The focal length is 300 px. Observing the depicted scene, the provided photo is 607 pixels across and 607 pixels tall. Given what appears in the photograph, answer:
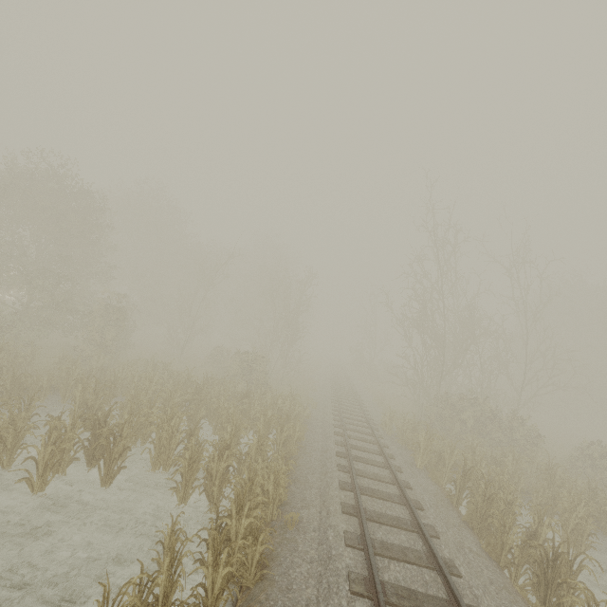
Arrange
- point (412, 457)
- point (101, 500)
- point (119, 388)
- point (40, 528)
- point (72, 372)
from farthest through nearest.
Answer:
point (119, 388) → point (412, 457) → point (72, 372) → point (101, 500) → point (40, 528)

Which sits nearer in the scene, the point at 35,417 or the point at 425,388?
the point at 35,417

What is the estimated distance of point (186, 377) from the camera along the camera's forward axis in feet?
49.7

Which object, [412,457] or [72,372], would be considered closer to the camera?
[72,372]

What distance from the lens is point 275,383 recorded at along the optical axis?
977 inches

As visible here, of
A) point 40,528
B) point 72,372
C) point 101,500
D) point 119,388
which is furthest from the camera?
point 119,388

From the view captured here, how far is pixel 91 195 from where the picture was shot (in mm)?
19281

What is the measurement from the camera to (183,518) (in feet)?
25.4

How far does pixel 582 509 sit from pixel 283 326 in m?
19.7

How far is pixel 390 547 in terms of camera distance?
22.4 ft

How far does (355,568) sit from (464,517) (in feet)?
17.2

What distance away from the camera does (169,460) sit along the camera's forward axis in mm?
9141

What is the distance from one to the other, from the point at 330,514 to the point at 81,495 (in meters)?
6.38

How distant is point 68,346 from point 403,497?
21.7 m

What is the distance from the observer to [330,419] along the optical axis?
53.5 feet

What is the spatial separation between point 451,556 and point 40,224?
82.8ft

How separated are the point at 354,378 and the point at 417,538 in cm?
2997

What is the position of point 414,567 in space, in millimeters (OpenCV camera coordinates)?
(2361, 5596, 6430)

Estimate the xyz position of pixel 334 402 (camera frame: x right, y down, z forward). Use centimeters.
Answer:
(208, 668, 2047)

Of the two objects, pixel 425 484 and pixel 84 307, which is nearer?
pixel 425 484

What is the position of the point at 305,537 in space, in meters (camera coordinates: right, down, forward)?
(0.05, 5.29, 6.87)
